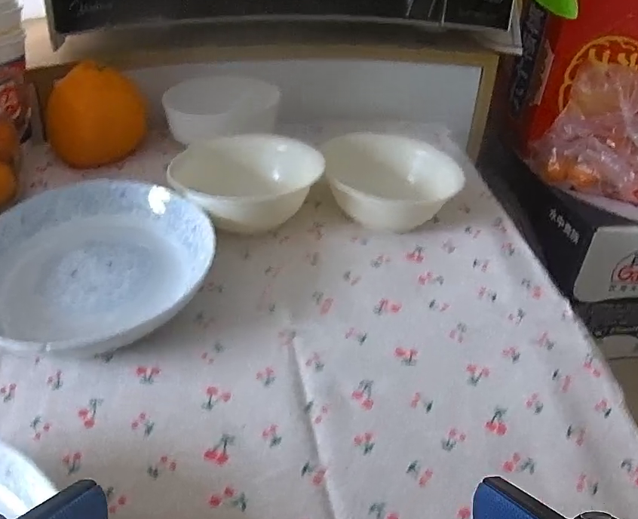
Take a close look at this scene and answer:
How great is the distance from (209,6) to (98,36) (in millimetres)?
170

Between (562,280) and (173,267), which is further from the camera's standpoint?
(562,280)

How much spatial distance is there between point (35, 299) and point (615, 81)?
69.8 centimetres

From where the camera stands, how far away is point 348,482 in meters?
0.25

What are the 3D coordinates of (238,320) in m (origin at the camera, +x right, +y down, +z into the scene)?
(-0.049, 0.037, 0.337)

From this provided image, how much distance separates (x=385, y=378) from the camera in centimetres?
30.5

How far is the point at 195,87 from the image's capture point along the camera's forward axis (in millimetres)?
540

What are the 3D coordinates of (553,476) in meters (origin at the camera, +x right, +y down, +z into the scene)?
(0.122, 0.106, 0.254)

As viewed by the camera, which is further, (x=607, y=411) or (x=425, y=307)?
(x=425, y=307)

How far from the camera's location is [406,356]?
1.050 ft

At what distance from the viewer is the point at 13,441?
25.2 centimetres

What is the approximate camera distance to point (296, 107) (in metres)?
0.58

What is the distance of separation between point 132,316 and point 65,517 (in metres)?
0.24

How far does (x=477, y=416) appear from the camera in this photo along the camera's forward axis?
286mm

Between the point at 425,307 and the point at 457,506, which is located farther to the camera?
the point at 425,307

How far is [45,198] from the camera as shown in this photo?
38.6cm

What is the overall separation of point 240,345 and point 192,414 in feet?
0.18

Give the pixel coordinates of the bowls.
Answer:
(249, 182)
